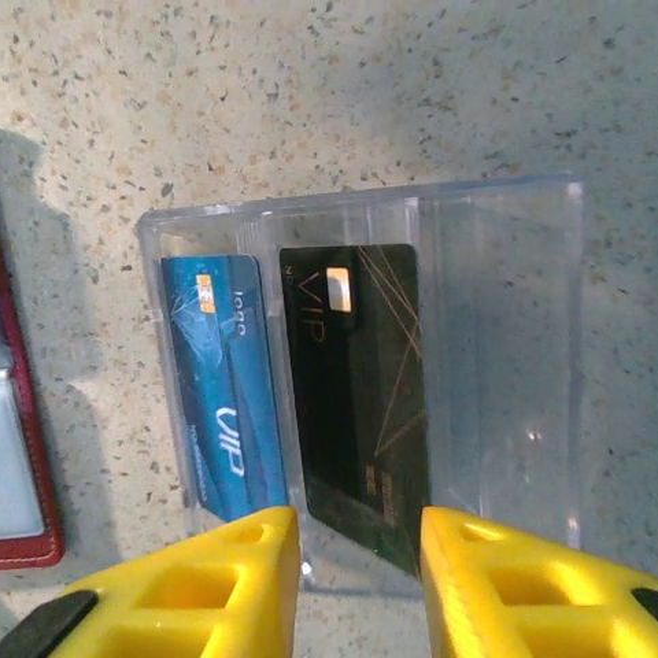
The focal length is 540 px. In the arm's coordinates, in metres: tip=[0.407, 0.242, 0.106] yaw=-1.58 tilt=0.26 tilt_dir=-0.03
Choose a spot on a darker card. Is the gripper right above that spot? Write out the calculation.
Darker card: pixel (351, 295)
Going straight down, the gripper lands at: (357, 434)
Error right in the image ≈ -0.001 m
Error up in the image ≈ 0.036 m
Image right, in the arm's axes = (cos(yaw), sin(yaw)) = (cos(-1.58), sin(-1.58)) = (-0.009, -1.000)
Image up, in the arm's axes = (-sin(yaw), cos(yaw)) = (1.000, -0.009)
Move = error right * image right + error up * image up = -0.001 * (-0.009, -1.000) + 0.036 * (1.000, -0.009) = (0.036, 0.001) m
New position = tip + move = (0.407, 0.242) + (0.036, 0.001) = (0.443, 0.243) m
Length of the move = sqrt(0.036^2 + 0.001^2) = 0.036 m
Lined up (within 0.02 m)? 0.036 >= 0.02, so no
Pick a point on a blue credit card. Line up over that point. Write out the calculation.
Blue credit card: pixel (214, 291)
Going straight down, the gripper lands at: (357, 434)
Error right in the image ≈ -0.039 m
Error up in the image ≈ 0.036 m
Image right, in the arm's axes = (cos(yaw), sin(yaw)) = (cos(-1.58), sin(-1.58)) = (-0.009, -1.000)
Image up, in the arm's axes = (-sin(yaw), cos(yaw)) = (1.000, -0.009)
Move = error right * image right + error up * image up = -0.039 * (-0.009, -1.000) + 0.036 * (1.000, -0.009) = (0.036, 0.039) m
New position = tip + move = (0.407, 0.242) + (0.036, 0.039) = (0.443, 0.281) m
Length of the move = sqrt(0.036^2 + 0.039^2) = 0.053 m
Lined up already (within 0.02 m)? 0.053 >= 0.02, so no
